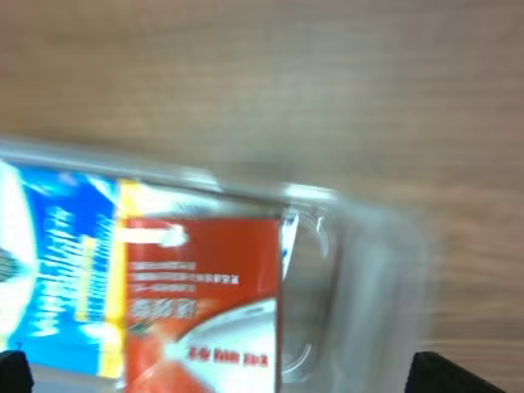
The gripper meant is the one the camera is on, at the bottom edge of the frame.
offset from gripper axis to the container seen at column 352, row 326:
8 centimetres right and 9 centimetres down
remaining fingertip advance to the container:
13 centimetres
